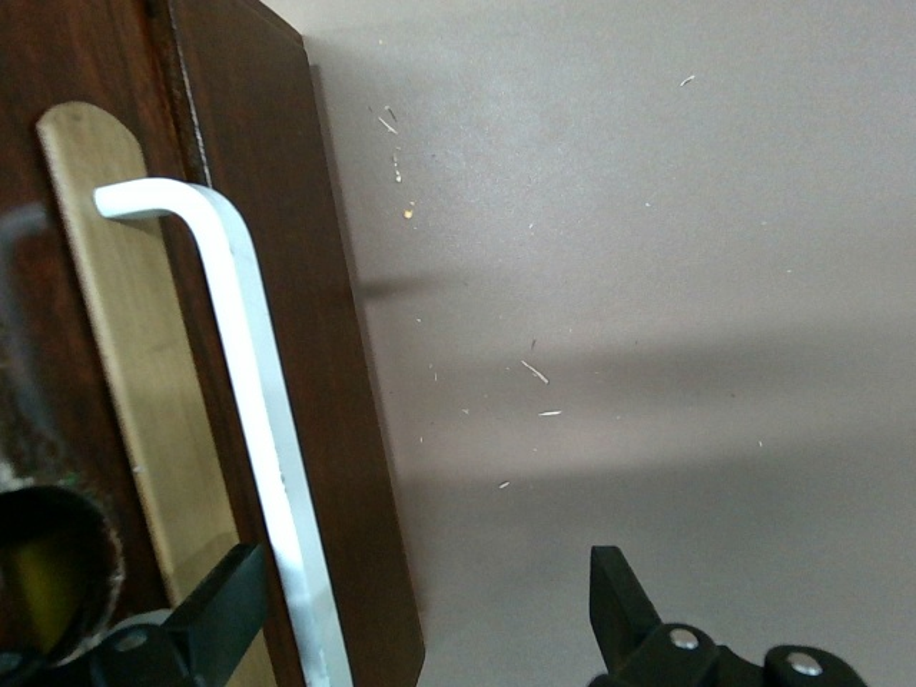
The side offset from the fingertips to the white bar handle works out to 4.8 cm to the left.
